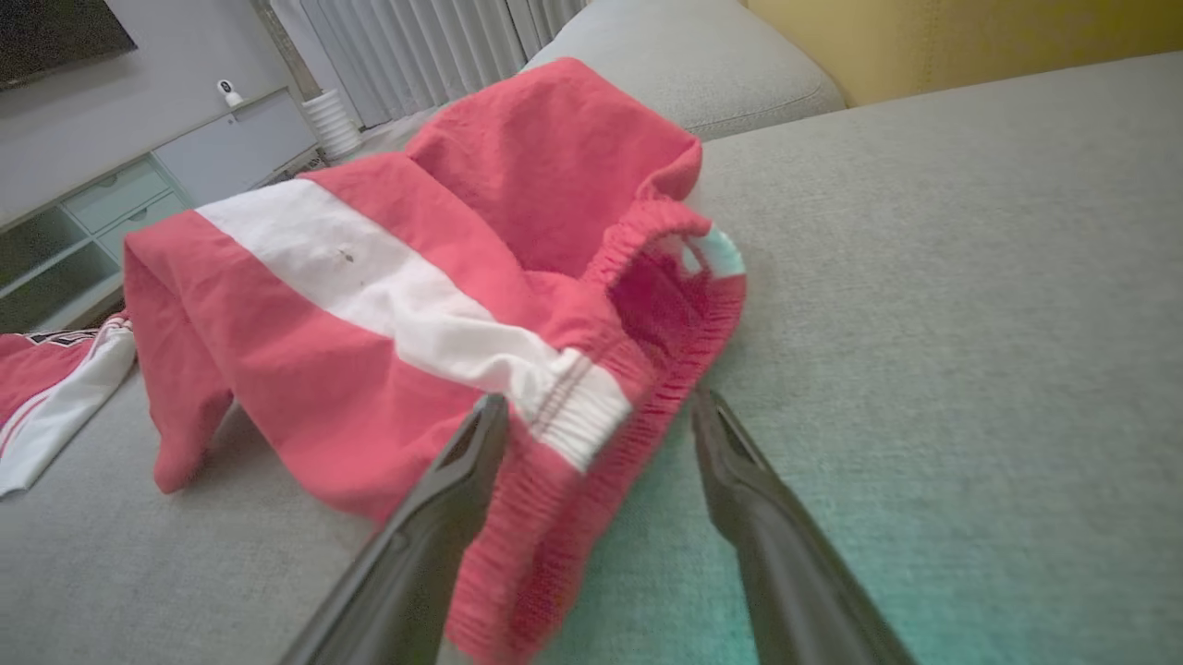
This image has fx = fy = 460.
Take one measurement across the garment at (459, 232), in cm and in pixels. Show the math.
Physical size: about 19.0 cm
Opposite edges: (309, 490), (560, 61)
Size in pixels = sqrt((560 - 309)^2 + (490 - 61)^2) = 497 px
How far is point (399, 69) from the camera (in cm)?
337.9
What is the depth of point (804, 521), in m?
0.072
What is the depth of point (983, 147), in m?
0.210
